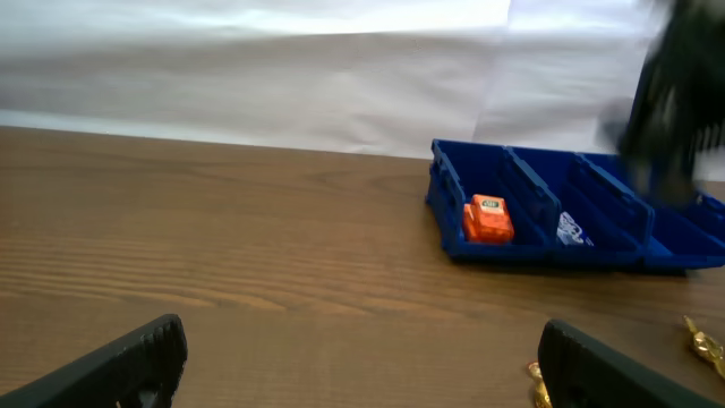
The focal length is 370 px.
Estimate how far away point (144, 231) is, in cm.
39.5
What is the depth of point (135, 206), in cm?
43.4
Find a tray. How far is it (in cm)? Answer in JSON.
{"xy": [634, 255], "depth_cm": 37.4}
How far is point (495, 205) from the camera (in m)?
0.41
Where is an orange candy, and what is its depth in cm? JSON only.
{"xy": [488, 218], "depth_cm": 39.3}
